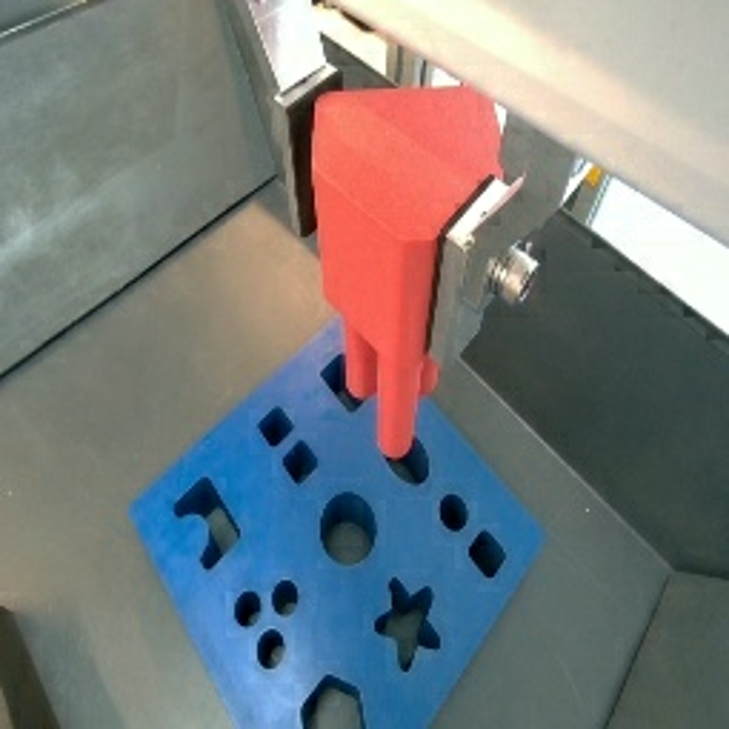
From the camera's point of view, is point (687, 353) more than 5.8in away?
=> Yes
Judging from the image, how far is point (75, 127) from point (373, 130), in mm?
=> 453mm
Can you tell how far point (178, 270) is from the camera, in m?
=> 0.503m
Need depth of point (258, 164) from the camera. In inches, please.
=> 22.1in
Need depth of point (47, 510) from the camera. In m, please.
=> 0.377m
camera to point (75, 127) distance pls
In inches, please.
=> 17.4in
